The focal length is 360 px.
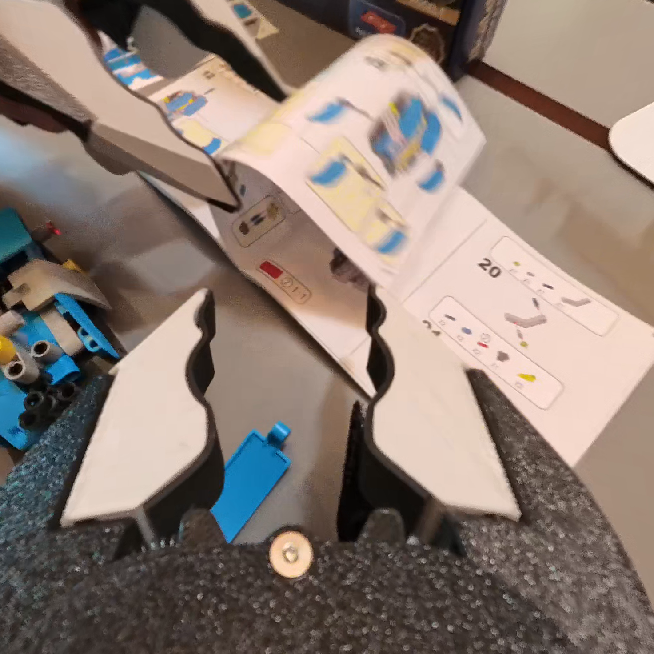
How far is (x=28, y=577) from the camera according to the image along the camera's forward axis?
4.9 centimetres

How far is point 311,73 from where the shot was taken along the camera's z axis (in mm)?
287

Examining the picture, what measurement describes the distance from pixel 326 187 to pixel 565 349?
0.15 m

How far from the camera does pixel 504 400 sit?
3.39 inches

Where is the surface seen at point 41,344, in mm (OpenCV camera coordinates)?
(-120, 7, 139)

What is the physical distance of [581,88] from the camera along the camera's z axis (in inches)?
11.04

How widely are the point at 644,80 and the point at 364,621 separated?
39.3 cm

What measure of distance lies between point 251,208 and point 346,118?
0.07 meters

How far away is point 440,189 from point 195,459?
0.607ft

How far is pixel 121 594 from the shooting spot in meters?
0.04

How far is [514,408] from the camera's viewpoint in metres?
0.09

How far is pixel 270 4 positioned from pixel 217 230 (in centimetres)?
27.6

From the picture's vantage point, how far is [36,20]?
0.366ft

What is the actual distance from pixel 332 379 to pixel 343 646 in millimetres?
143

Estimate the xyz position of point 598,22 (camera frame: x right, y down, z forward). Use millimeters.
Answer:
(220, -250, 314)

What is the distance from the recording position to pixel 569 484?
69 millimetres

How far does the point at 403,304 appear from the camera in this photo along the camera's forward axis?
19.6 cm

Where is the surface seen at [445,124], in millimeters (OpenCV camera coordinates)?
(61, -108, 196)
